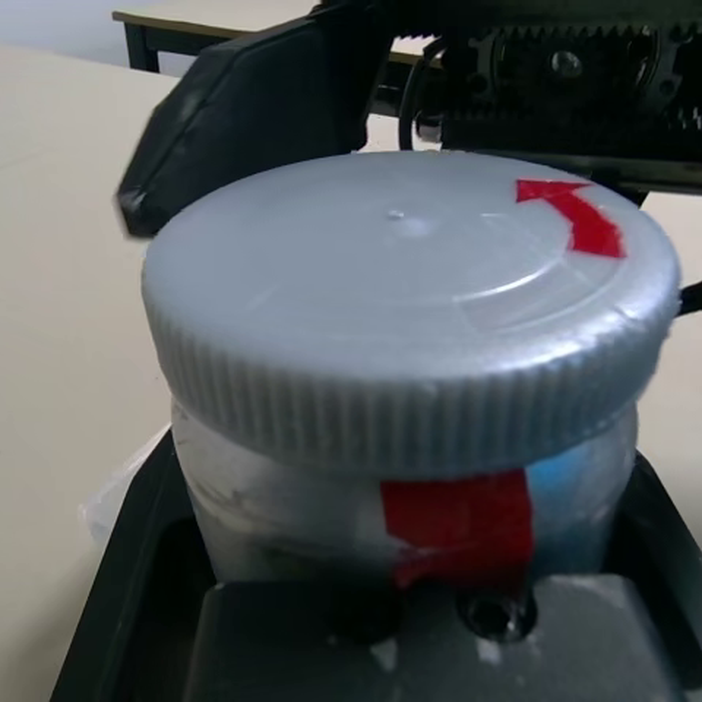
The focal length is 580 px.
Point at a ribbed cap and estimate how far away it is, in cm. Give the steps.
Location: (383, 315)
Endpoints: (148, 315), (673, 315)
Size in pixels = 673 - 148 = 525 px
Real size ≈ 5.7 cm
Distance = focal length · real size / size in pixels = 580 · 5.7 / 525 = 6.3 cm
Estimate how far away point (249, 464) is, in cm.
6.4
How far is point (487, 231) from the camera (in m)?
0.07
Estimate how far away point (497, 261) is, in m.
0.07
